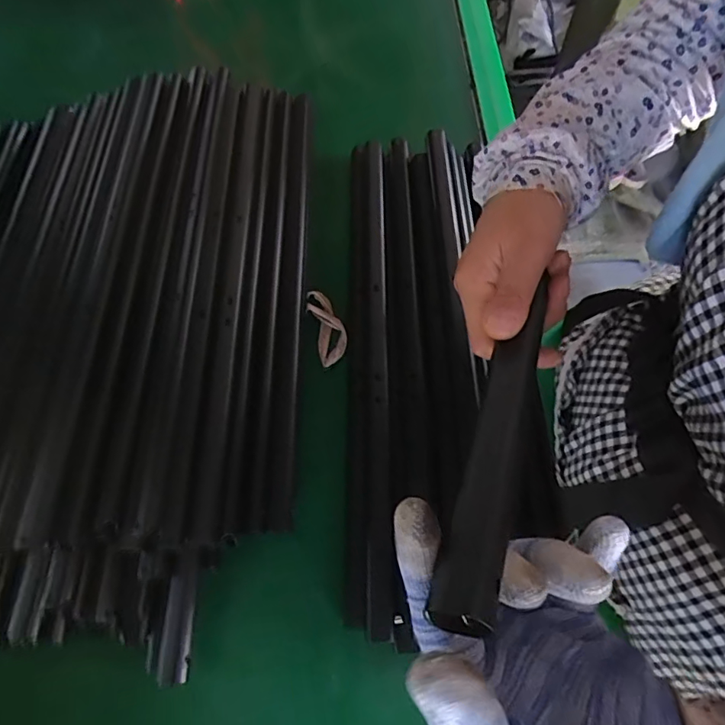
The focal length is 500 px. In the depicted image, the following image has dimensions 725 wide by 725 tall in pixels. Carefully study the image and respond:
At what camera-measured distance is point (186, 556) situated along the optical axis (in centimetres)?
38.8

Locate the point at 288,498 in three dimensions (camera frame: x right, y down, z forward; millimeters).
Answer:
(-64, 117, 429)

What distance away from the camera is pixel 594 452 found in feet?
1.14

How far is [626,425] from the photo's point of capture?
325 mm

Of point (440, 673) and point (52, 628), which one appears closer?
point (440, 673)

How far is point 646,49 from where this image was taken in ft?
0.99

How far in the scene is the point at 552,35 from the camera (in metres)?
1.51

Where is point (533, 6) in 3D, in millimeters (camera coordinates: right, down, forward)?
(505, -1049, 1470)

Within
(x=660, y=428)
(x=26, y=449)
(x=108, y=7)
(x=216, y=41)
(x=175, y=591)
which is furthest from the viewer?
(x=216, y=41)

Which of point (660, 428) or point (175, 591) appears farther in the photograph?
point (175, 591)

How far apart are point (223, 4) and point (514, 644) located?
114.9 centimetres

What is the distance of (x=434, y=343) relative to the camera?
18.68 inches

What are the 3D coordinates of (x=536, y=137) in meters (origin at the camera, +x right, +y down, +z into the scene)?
(0.098, -0.127, 0.282)

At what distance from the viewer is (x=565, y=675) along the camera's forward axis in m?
0.19

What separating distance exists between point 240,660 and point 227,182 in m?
0.46

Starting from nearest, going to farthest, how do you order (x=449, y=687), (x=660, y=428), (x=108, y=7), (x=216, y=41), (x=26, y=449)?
(x=449, y=687) → (x=660, y=428) → (x=26, y=449) → (x=108, y=7) → (x=216, y=41)

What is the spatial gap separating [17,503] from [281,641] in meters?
0.28

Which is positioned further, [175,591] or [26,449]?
[26,449]

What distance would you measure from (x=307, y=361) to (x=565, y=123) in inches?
11.94

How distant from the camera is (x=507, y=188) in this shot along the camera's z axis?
0.965 feet

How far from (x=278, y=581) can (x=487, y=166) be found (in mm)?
357

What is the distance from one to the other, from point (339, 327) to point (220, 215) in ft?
0.57

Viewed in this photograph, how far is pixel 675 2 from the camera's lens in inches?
11.91
